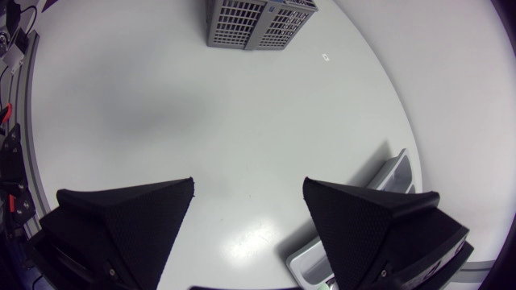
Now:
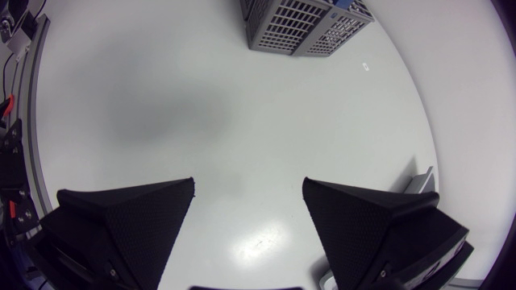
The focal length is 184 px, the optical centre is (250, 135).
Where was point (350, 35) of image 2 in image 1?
[298, 26]
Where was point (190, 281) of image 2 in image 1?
hidden
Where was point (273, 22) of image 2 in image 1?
[221, 20]
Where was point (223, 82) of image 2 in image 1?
[182, 76]
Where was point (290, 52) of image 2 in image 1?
[243, 47]
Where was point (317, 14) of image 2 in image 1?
[257, 10]
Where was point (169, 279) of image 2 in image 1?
hidden
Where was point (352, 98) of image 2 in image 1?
[307, 84]
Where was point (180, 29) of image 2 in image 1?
[149, 34]
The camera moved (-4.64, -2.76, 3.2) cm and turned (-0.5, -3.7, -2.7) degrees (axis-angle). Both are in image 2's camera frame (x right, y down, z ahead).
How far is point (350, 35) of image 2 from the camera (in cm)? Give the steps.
Same point in image 1: (298, 26)
Lens distortion: too large to triangulate
Estimated depth ≈ 21.1 cm
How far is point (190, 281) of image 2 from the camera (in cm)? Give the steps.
Same point in image 1: hidden, so can't triangulate
Estimated depth ≈ 16.7 cm
